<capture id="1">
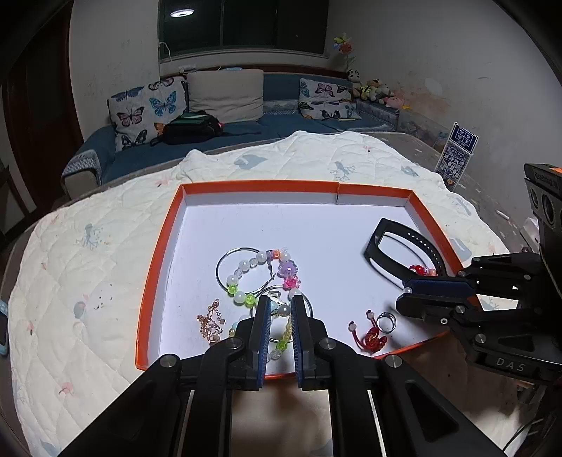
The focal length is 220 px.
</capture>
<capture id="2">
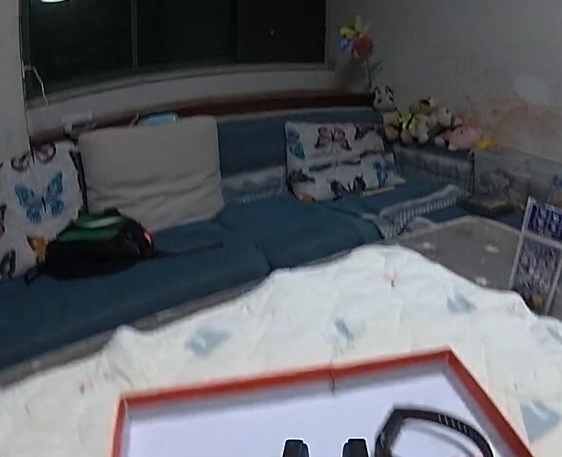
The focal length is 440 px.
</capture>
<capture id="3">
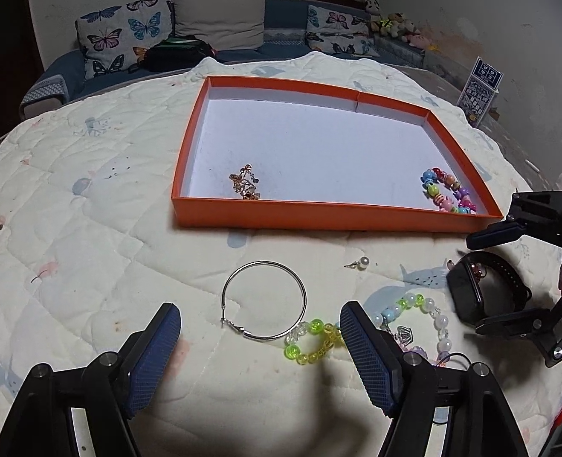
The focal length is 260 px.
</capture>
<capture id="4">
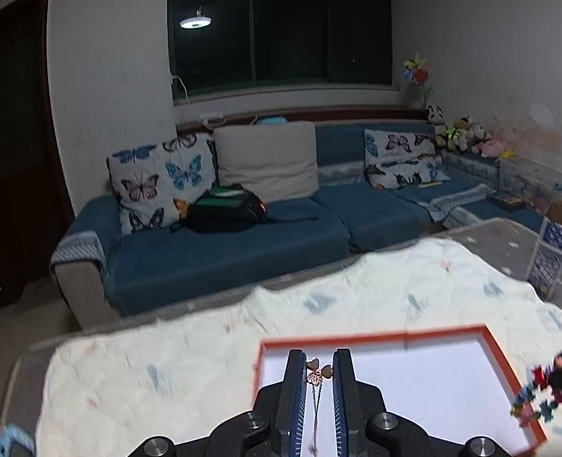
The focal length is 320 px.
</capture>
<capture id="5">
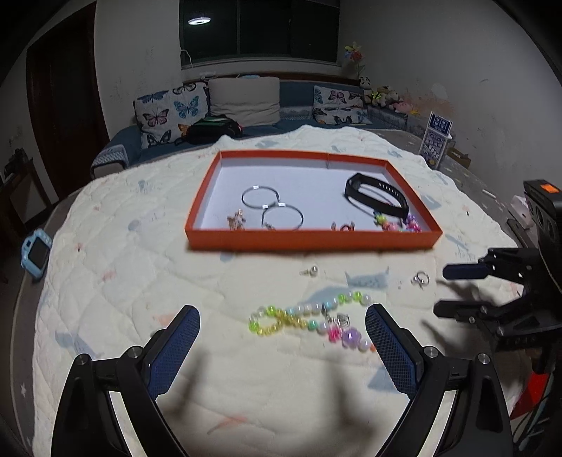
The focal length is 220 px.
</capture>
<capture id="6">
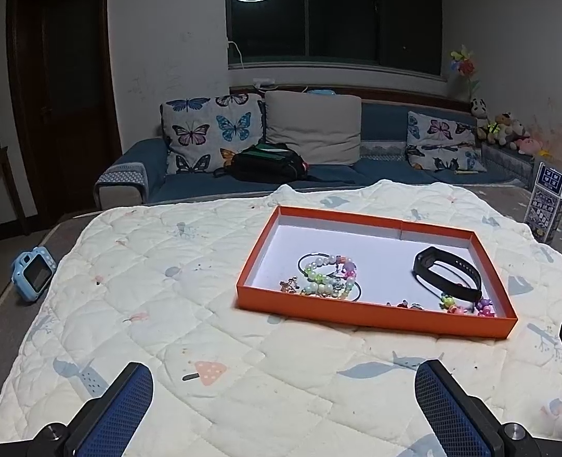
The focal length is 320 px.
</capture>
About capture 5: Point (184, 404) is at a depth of 0.116 metres.
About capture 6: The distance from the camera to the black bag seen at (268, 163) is 1.609 metres.
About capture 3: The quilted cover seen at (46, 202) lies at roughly 0.166 metres from the camera.
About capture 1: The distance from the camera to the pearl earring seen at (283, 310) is 0.164 metres.
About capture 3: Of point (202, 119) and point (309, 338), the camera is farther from point (202, 119).
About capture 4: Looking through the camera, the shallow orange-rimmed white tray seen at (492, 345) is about 0.321 metres away.
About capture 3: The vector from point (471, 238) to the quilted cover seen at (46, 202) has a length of 0.377 metres.
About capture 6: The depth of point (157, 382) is 0.239 metres.
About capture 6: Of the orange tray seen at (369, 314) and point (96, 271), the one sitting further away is point (96, 271).
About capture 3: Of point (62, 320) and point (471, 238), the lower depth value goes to point (62, 320).
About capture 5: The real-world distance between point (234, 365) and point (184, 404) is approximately 0.053 metres.
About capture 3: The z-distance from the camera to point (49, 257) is 0.139 metres.
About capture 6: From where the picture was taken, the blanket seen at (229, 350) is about 0.273 metres away.
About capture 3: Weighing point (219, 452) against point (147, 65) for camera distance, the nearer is point (219, 452).
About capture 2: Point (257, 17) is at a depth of 2.769 metres.
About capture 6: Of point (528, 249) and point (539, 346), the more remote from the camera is point (528, 249).
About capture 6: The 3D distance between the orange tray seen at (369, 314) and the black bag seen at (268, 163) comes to 1.390 metres.
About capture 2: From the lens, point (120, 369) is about 0.394 metres away.
